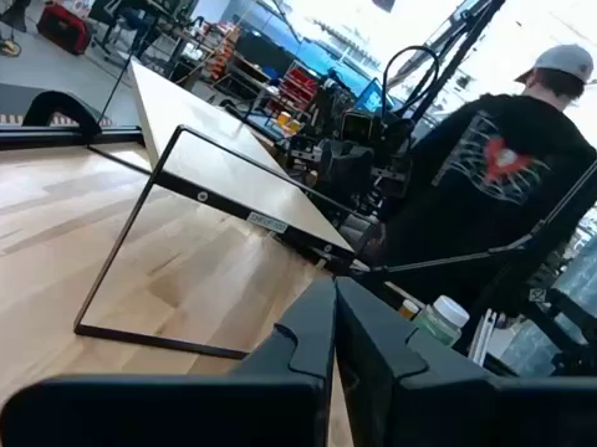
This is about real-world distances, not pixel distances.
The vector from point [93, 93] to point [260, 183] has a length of 4.041 metres.
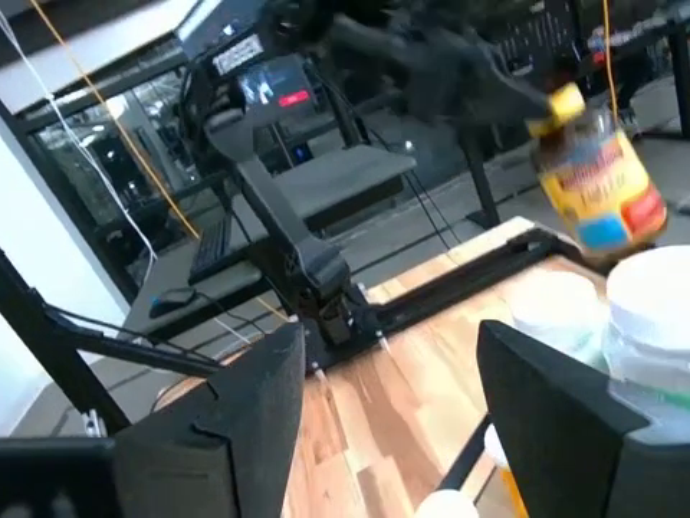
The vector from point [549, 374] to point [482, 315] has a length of 0.636 metres.
